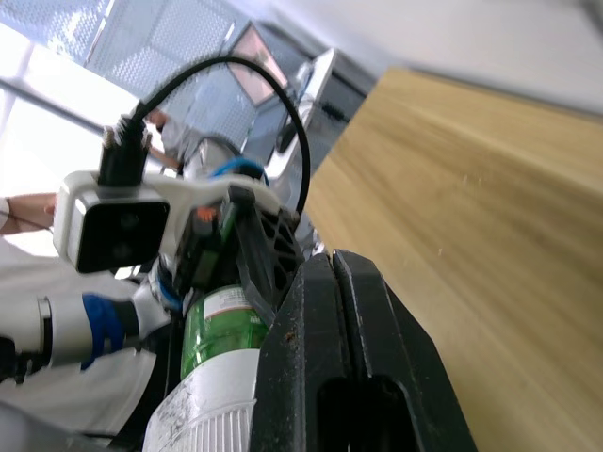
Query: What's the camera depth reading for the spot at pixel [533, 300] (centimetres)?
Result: 29.4
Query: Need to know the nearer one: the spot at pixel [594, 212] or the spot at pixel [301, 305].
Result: spot at pixel [301, 305]
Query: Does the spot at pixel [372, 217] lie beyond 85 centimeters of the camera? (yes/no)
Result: no
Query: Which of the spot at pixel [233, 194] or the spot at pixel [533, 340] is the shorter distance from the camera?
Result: spot at pixel [233, 194]
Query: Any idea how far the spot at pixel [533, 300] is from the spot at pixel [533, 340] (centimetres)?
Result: 3.1
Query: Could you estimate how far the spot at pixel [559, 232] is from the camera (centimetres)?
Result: 30.2
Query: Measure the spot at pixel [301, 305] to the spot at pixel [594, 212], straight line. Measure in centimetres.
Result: 32.2
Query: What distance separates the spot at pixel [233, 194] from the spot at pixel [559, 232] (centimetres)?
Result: 27.7
